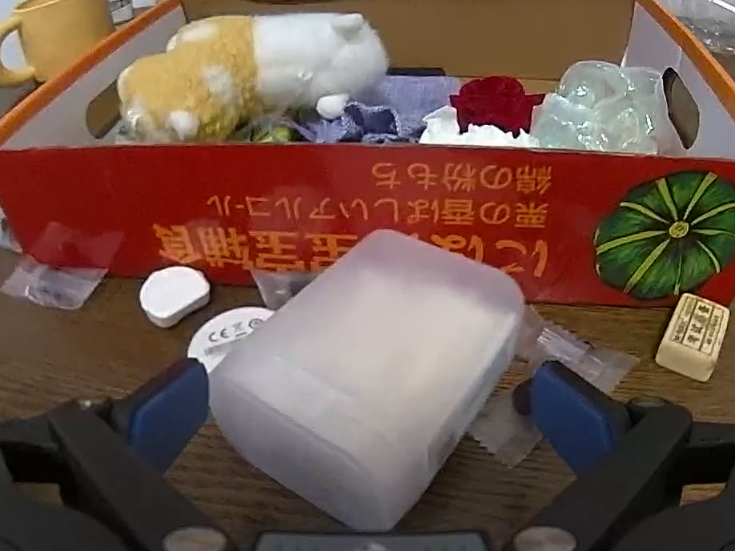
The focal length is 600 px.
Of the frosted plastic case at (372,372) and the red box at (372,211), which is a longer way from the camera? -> red box
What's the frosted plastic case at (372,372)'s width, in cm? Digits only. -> 6.5
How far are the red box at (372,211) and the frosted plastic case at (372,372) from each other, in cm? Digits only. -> 7.0
